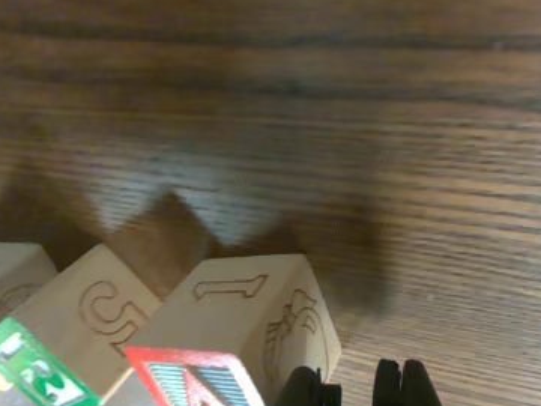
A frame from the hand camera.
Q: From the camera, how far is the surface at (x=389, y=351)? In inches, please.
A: roughly 4.4 inches
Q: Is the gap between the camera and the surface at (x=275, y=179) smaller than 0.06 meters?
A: no
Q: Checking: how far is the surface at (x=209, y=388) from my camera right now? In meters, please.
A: roughly 0.095 meters
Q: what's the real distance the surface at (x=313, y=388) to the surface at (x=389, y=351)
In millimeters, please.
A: roughly 39 millimeters
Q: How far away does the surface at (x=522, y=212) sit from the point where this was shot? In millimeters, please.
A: roughly 80 millimeters
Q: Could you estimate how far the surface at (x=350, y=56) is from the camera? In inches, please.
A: roughly 3.2 inches
